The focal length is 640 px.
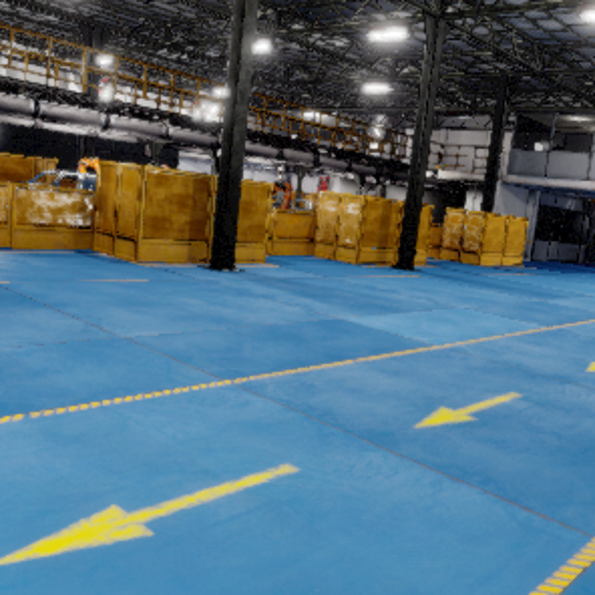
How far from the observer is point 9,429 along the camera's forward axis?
5.09 metres

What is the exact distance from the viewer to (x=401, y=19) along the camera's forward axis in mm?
20927

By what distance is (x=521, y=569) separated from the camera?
364cm

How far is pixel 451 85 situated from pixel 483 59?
6868 mm

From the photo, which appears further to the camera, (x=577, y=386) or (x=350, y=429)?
(x=577, y=386)

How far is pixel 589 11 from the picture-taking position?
16194mm

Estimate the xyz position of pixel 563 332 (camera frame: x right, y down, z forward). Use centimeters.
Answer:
(518, 68, 1195)

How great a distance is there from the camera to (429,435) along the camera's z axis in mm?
5722

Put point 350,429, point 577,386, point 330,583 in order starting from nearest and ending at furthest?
1. point 330,583
2. point 350,429
3. point 577,386

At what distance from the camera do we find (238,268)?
1645 cm

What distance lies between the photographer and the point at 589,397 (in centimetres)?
751

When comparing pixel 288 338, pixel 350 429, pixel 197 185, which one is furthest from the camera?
pixel 197 185

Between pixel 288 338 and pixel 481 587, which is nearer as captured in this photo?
pixel 481 587

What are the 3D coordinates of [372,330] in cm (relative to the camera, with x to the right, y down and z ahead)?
(125, 53, 1024)

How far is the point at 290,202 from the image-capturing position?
83.0 ft

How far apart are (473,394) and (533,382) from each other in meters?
1.28

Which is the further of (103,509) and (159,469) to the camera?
(159,469)

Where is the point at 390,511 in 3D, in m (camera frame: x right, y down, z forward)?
(0.64, 1.42, 4.23)

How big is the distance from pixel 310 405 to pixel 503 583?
3.00 metres

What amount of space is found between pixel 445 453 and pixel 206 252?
484 inches

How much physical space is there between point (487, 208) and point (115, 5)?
18308mm

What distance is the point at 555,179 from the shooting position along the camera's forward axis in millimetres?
28280

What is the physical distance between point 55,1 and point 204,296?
23877mm
